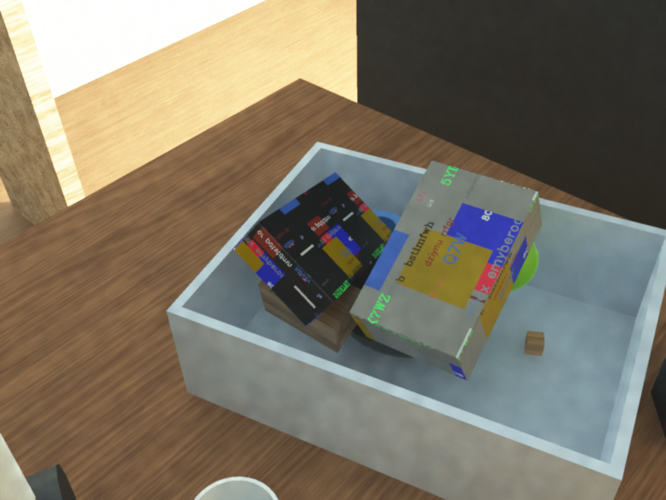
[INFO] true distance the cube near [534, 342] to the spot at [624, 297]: 0.121 m
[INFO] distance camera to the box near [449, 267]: 0.631 m
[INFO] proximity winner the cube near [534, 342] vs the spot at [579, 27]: the cube near [534, 342]
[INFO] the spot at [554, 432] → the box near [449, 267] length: 0.202 m
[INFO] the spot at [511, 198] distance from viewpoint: 0.644 m
